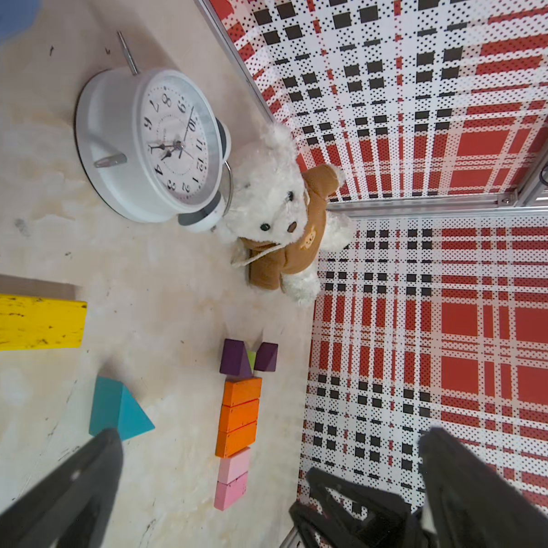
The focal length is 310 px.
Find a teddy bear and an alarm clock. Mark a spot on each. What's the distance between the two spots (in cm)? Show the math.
Teddy bear: pixel (282, 223), depth ≈ 36.1 cm
Alarm clock: pixel (151, 141), depth ≈ 22.8 cm
Gap in the image plane ≈ 10.9 cm
Depth gap = 36.1 − 22.8 = 13.3 cm
Distance = √(gap in the image plane² + depth gap²) = √(10.9² + 13.3²) = 17.2 cm
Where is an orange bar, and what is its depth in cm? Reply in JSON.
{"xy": [236, 415], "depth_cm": 41.2}
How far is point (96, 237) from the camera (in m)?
0.24
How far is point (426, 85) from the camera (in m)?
0.47
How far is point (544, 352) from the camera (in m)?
0.63
